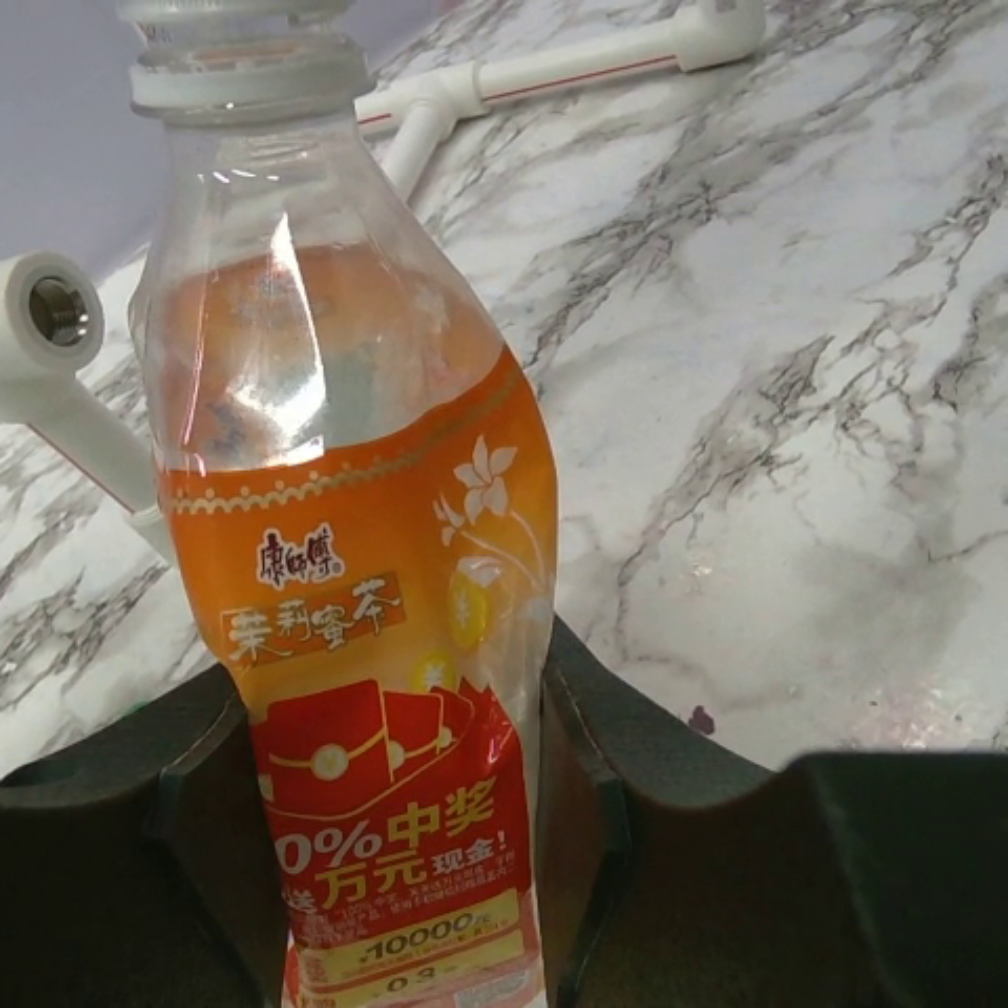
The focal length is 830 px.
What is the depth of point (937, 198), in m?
0.354
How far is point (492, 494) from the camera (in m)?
0.113
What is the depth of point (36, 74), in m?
0.559
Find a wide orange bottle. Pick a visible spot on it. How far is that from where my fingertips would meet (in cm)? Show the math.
Where the fingertips would meet: at (419, 618), depth ≈ 14.9 cm
Wide orange bottle: at (358, 477), depth ≈ 10.0 cm
Forward = object depth - fingertip depth = 10.0 - 14.9 = -4.9 cm
Right of the fingertips ≈ -0.5 cm
Down from the fingertips ≈ -2.3 cm
Total distance = sqrt(forward^2 + right^2 + down^2) = sqrt((-4.9)^2 + (-0.5)^2 + (-2.3)^2) = 5.4 cm
